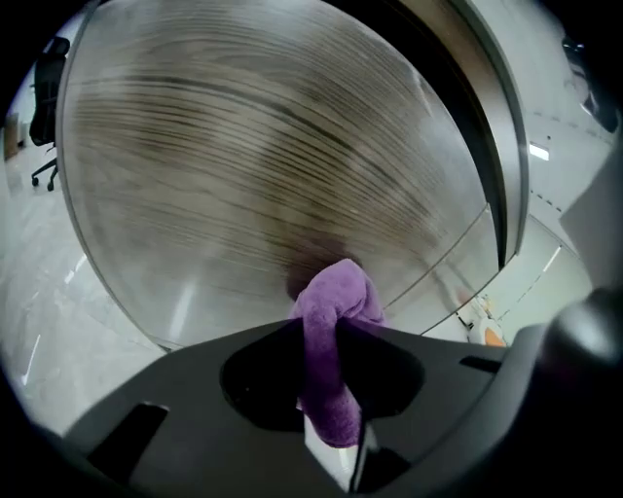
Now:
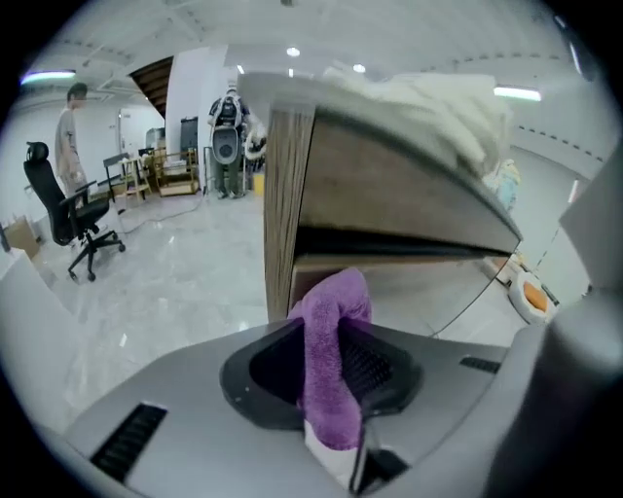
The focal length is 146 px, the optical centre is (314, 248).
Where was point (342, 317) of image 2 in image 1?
on the gripper
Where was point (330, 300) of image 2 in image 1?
moved
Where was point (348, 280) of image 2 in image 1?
moved
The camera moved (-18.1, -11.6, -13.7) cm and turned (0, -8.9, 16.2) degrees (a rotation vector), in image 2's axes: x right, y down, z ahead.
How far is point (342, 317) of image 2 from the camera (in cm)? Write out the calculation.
Match in image 1: it moves with the camera, so can't triangulate
Depth by eye: about 9.8 cm
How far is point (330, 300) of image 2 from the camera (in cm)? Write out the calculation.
Match in image 1: it moved, so can't triangulate
Depth by eye: about 9.5 cm
